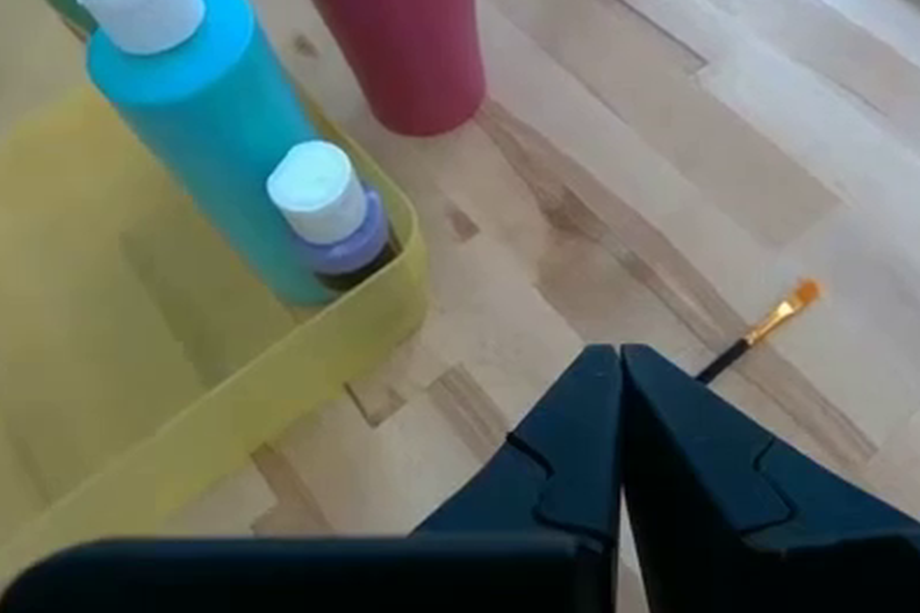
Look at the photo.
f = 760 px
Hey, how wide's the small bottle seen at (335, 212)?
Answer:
~1.0in.
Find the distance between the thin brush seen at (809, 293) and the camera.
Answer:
~12.4in.
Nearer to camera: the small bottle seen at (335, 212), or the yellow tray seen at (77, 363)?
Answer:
The small bottle.
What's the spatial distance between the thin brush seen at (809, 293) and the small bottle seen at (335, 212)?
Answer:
~7.6in.
